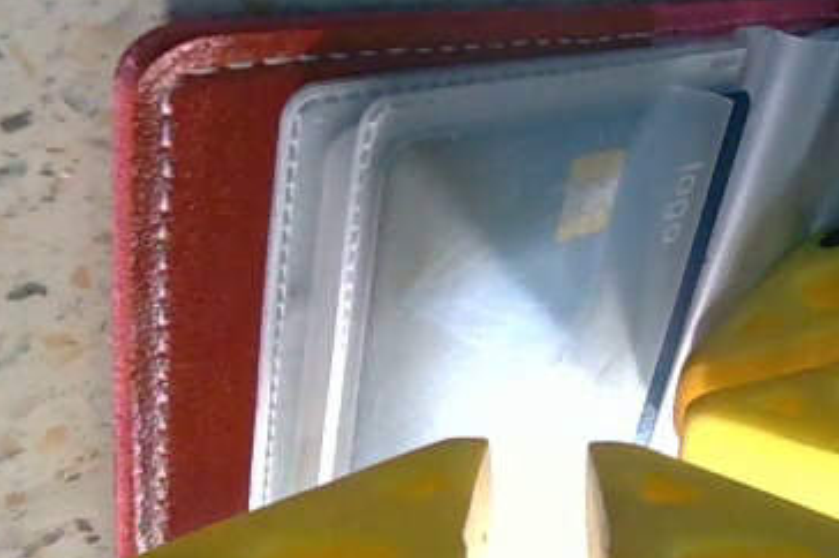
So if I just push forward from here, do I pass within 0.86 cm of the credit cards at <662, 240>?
Nope

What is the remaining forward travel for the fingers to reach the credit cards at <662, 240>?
1.3 in

